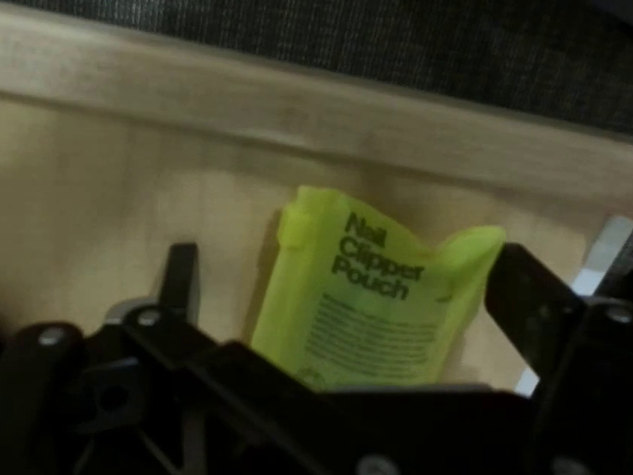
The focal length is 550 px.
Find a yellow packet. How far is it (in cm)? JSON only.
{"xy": [373, 298], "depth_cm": 14.2}
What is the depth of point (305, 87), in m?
0.132
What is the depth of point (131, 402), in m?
0.116
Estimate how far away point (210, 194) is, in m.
0.145
